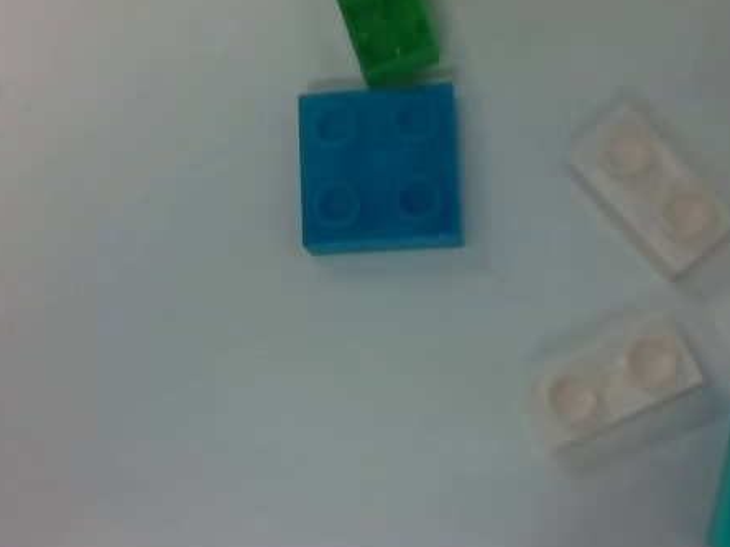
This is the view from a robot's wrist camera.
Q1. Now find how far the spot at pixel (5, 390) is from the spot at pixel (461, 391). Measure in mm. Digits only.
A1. 93

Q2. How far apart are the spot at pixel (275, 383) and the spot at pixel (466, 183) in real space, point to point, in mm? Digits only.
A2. 56

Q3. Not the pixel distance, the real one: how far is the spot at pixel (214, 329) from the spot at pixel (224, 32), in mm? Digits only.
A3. 62

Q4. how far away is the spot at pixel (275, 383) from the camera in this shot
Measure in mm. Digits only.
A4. 199

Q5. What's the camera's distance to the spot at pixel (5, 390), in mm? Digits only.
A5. 205

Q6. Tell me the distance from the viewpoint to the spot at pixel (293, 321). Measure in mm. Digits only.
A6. 200

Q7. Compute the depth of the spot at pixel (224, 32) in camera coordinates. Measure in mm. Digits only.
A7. 211

